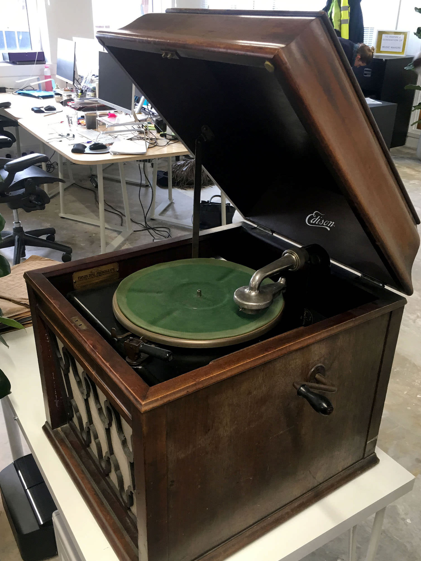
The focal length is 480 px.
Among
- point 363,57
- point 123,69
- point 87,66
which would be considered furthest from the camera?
point 363,57

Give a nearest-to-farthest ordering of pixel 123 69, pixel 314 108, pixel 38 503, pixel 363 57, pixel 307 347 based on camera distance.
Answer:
1. pixel 314 108
2. pixel 307 347
3. pixel 123 69
4. pixel 38 503
5. pixel 363 57

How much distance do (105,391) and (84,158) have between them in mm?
2422

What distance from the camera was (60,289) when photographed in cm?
91

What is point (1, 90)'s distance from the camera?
4823 mm

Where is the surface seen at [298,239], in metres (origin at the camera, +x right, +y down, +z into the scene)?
(0.19, -0.09, 1.02)

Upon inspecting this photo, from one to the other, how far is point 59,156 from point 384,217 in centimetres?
398

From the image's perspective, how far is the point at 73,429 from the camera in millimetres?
967

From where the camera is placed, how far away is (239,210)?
1.12 metres

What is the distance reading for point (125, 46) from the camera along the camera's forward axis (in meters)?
0.74

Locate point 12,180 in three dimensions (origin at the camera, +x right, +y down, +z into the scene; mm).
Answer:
(-1253, -633, 3058)

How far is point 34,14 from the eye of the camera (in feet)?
16.4

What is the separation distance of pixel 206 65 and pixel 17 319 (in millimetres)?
925

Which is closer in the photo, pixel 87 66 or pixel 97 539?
pixel 97 539

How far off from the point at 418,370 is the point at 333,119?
2.07 metres

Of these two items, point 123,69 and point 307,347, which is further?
point 123,69

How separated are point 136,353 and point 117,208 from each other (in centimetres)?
372

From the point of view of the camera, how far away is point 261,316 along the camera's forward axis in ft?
2.53

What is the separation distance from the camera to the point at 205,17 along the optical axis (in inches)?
26.1

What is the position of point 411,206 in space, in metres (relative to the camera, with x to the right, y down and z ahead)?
(0.30, -0.11, 0.73)

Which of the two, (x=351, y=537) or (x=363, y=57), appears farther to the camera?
(x=363, y=57)

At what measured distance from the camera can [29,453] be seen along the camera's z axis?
5.23 ft

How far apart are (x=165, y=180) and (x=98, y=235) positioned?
1332mm
